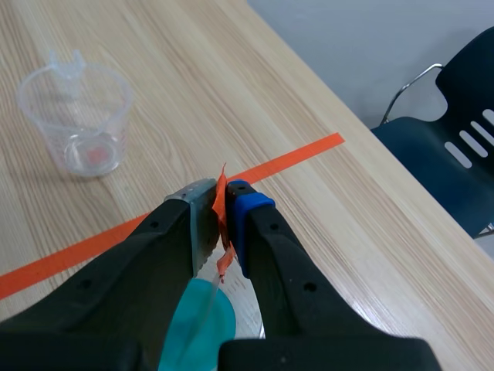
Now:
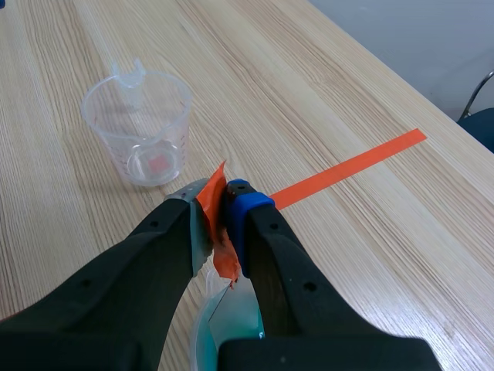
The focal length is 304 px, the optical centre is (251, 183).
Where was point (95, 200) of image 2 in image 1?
[28, 189]
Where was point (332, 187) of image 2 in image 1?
[262, 181]
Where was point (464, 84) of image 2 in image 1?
[384, 94]
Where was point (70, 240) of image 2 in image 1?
[0, 229]
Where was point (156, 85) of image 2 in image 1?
[96, 77]
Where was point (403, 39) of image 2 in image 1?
[335, 49]
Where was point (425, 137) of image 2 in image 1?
[343, 141]
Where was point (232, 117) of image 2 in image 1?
[172, 112]
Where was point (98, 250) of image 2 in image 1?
[32, 238]
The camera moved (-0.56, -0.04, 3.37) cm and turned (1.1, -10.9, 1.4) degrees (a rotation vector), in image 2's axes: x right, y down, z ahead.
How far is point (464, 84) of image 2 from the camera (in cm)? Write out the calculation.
Same point in image 1: (384, 94)
Lens distortion: small
Corrected for the turn = (384, 94) rotated by (-1.1, 10.9, -1.4) degrees = (457, 87)
Parallax in x = 457 - 464 = -7 px, too small to triangulate
Estimated depth: about 92.4 cm
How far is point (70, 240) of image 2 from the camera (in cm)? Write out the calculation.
Same point in image 1: (0, 229)
Lens distortion: too large to triangulate
Estimated depth: about 28.2 cm
